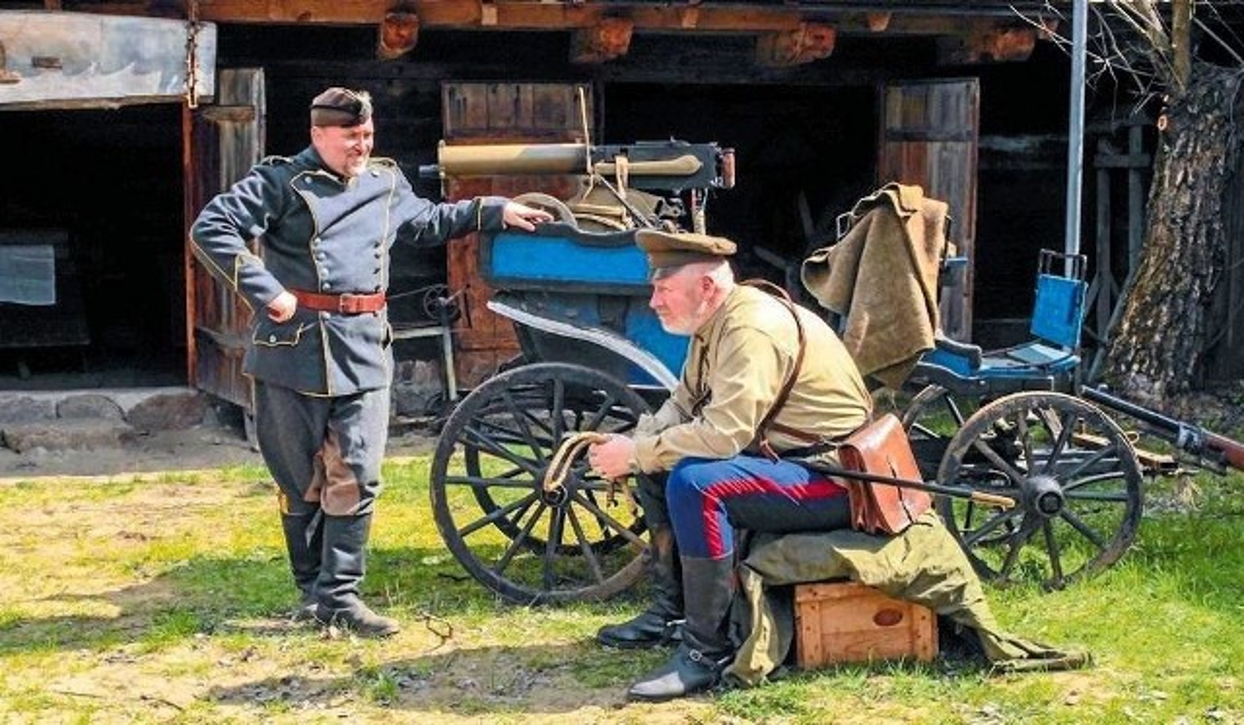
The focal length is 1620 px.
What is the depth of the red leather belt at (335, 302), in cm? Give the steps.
Edges: (297, 302), (386, 303)
Physical span ≈ 29.8 cm
Span in the image = √((386 − 297)² + (303 − 302)²) = 89 px
Distance = focal length × physical span ÷ span in the image = 1620 × 29.8 ÷ 89 = 542.4 cm
